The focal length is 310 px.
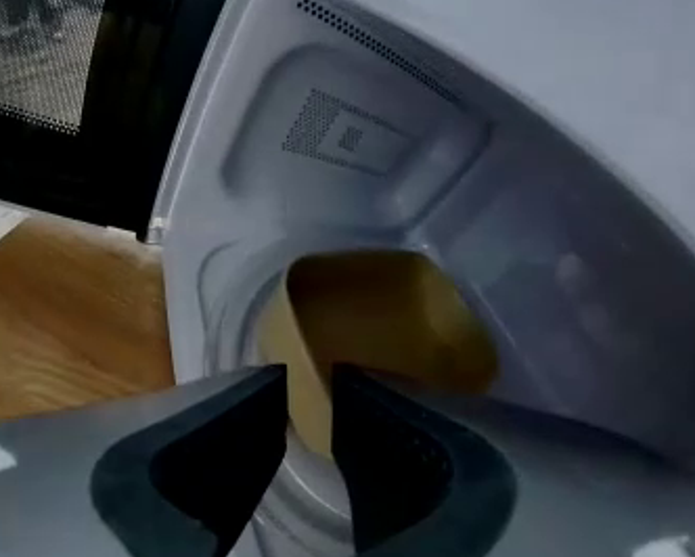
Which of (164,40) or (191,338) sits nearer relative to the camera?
(164,40)

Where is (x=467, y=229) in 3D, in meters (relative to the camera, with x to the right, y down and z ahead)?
(0.131, -0.050, 0.333)

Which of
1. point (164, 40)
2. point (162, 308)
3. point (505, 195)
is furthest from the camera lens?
point (505, 195)

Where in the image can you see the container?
(407, 321)

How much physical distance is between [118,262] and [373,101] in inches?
9.23

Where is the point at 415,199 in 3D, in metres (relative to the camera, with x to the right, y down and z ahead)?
(0.075, -0.083, 0.332)

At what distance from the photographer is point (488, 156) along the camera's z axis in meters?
0.294

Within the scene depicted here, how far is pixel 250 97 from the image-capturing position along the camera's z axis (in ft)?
0.503

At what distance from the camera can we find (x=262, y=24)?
0.391 feet

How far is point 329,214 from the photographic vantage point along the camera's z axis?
29.2 cm

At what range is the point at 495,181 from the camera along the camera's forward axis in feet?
0.984

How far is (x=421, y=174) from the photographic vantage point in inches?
12.25

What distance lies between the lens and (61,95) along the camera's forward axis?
126mm

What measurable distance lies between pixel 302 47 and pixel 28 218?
0.786 ft

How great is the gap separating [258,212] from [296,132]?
7.0 cm

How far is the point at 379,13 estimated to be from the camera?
2.37 inches

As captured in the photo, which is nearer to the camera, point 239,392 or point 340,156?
point 239,392
